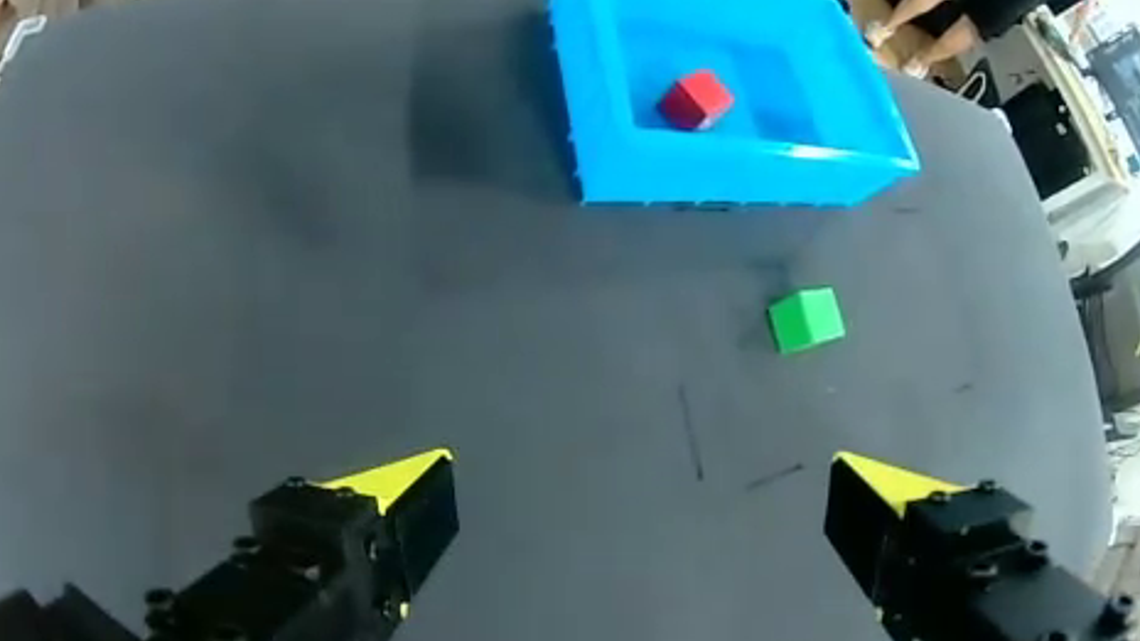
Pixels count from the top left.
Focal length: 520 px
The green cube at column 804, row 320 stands 0.030 m high.
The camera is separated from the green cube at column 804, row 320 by 0.276 m.
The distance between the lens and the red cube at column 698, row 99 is 0.294 m.
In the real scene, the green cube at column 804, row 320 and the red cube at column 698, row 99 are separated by 0.142 m, point to point.
